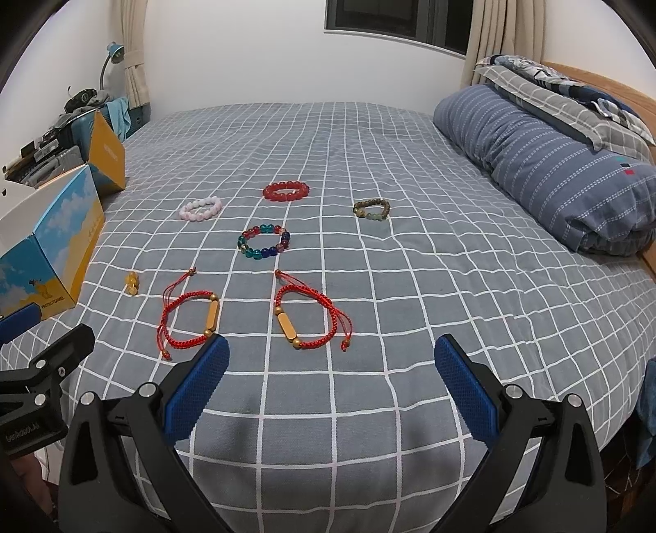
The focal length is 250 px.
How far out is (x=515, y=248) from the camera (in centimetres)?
31.8

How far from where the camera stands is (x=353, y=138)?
0.742 m

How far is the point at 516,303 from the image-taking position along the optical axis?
0.243 m

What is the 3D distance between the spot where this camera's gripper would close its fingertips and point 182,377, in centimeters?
8.0

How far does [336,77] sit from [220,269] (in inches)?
43.60

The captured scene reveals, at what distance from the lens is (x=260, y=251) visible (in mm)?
270

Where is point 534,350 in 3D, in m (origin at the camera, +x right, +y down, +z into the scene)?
(0.211, 0.088, 0.195)

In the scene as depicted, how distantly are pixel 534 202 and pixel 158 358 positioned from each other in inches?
25.62

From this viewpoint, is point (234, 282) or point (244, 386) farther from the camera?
point (234, 282)

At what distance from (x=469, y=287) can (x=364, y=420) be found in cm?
19.0

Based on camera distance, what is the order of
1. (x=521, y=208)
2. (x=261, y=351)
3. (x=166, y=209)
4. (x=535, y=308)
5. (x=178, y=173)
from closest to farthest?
(x=261, y=351) < (x=535, y=308) < (x=166, y=209) < (x=521, y=208) < (x=178, y=173)

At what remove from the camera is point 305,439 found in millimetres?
138

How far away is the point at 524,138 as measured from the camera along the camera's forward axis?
0.413 meters

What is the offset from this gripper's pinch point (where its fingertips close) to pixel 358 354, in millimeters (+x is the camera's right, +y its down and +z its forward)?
(19, 35, 69)

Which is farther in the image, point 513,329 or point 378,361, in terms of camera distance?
point 513,329

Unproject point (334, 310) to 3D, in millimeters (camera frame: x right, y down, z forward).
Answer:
(0, 39, 224)

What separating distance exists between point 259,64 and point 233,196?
96.6 cm

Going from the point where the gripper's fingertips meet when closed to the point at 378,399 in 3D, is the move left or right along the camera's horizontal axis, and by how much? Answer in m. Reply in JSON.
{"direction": "right", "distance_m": 0.031}

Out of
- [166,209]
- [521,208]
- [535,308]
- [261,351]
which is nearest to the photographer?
[261,351]

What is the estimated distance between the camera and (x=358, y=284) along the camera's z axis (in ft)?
0.829

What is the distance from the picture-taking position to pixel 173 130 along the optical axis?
0.811 meters

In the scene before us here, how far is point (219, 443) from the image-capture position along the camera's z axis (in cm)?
12.6

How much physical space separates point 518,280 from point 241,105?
4.039 feet

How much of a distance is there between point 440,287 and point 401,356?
100 mm

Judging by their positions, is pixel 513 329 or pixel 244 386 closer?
pixel 244 386

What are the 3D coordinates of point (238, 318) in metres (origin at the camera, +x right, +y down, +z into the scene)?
(-0.085, 0.046, 0.211)

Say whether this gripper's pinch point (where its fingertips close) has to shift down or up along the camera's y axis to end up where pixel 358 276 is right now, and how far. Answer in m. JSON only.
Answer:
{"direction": "up", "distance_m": 0.027}
